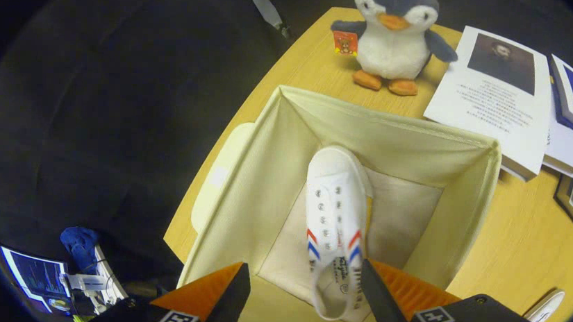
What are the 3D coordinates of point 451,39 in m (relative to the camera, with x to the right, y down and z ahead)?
(0.355, -0.326, 0.334)

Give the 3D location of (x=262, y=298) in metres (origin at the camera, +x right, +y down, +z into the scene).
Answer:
(-0.036, 0.206, 0.249)

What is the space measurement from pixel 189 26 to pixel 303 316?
35.06 inches

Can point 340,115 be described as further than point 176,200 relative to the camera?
No

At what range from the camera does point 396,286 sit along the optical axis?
0.092 metres

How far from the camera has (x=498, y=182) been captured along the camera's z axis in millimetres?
223

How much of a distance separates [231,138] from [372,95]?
279 millimetres

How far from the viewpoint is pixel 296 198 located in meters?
0.326

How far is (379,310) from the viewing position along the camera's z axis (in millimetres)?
86

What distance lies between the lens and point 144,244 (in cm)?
85.6

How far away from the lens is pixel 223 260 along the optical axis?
0.222 m

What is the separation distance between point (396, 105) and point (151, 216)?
99.7 cm

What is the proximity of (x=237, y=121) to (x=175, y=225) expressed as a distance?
0.289 m

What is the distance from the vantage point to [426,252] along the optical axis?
0.182m

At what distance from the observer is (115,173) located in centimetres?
63.8

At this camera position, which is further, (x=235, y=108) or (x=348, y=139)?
(x=235, y=108)

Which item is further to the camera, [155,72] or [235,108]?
[235,108]

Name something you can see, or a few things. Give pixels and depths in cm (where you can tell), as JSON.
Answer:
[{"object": "white shoe", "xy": [334, 222]}, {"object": "table", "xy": [512, 243]}, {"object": "open box", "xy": [423, 125], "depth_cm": 14.7}, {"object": "toy penguin", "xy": [395, 35], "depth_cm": 22.8}]
